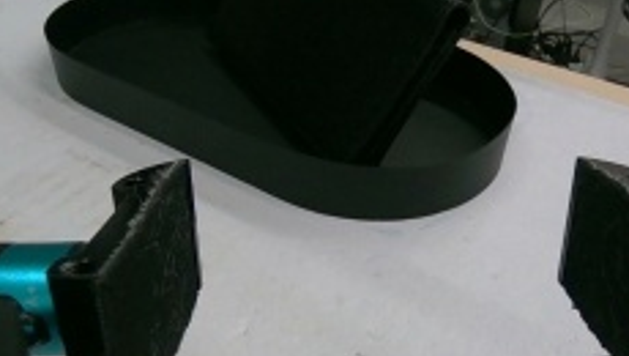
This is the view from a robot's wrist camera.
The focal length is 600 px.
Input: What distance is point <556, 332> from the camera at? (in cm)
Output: 21.8 cm
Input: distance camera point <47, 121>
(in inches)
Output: 13.2 in
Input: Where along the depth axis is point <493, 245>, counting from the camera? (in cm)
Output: 26.0 cm
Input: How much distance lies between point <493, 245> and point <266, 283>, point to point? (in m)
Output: 0.102 m
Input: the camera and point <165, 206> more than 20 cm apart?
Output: No
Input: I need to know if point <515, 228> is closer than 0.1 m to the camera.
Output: No
